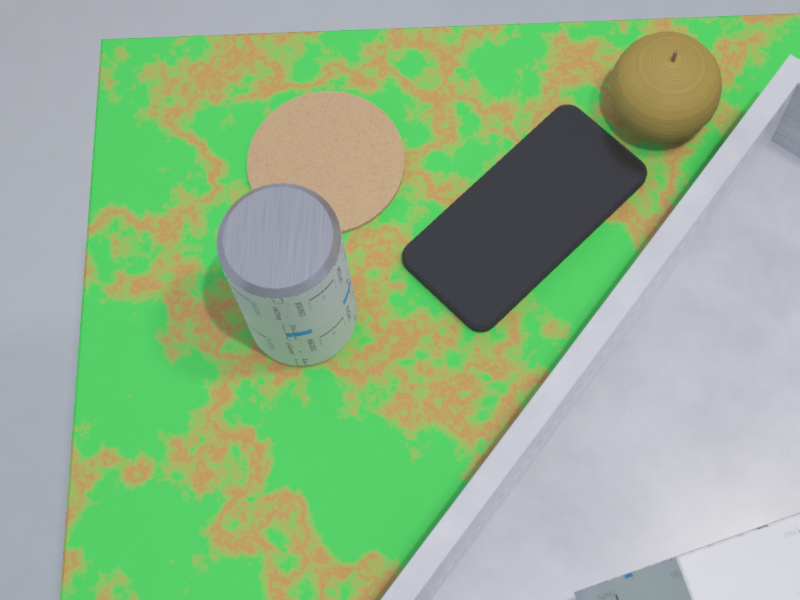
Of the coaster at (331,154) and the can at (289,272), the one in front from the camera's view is the can.
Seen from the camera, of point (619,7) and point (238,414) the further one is point (619,7).
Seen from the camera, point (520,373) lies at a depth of 78.5 centimetres.
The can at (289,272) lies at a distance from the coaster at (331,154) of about 17.4 centimetres.
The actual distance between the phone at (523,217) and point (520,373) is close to 9.8 centimetres.
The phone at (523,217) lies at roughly 81.2 centimetres from the camera.
